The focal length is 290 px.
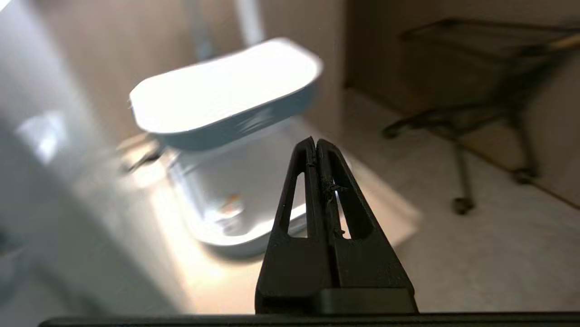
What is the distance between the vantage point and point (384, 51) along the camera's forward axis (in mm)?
2143

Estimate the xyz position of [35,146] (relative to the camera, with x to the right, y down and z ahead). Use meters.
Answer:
(-0.211, -0.016, 0.243)

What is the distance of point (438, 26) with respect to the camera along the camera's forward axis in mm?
1723

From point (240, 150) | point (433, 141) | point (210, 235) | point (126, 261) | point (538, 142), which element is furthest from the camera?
point (433, 141)

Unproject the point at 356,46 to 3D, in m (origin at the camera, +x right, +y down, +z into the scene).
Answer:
(0.540, -0.957, 2.356)

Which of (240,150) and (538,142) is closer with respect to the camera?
(240,150)

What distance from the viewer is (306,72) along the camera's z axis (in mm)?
574

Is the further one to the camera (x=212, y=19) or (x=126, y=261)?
(x=212, y=19)

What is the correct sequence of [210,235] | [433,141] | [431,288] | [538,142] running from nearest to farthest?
[210,235] → [431,288] → [538,142] → [433,141]

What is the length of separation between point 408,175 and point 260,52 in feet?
4.826

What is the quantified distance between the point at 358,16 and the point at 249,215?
2.096 meters

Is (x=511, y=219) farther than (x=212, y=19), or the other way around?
(x=511, y=219)

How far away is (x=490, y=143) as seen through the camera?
6.131 feet

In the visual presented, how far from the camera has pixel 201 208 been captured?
0.609 metres

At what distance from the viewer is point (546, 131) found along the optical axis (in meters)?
1.583

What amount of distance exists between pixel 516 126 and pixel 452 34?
646 mm

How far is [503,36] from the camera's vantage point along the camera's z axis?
1449 mm

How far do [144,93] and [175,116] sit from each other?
139mm

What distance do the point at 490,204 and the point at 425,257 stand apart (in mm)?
569

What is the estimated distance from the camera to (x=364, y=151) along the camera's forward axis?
202.0cm

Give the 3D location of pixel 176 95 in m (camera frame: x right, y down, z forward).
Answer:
(-0.219, -0.135, 0.570)

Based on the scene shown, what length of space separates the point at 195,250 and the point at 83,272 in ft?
0.937

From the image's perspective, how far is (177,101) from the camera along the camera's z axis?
549 millimetres
